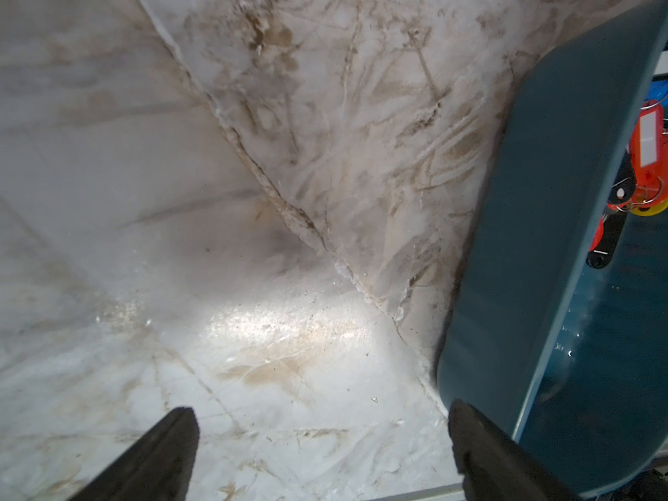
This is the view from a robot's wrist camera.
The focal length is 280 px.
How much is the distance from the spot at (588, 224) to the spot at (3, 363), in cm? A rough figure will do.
23cm
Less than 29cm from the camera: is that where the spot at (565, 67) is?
Yes
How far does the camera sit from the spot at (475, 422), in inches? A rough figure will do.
3in
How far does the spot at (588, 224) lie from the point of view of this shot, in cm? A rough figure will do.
11cm
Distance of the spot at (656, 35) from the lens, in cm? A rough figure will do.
10cm
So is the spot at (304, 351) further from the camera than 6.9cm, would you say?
Yes
